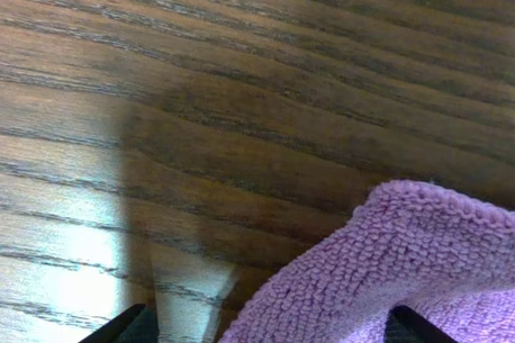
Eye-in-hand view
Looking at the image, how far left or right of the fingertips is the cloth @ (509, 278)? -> 6.4 cm right
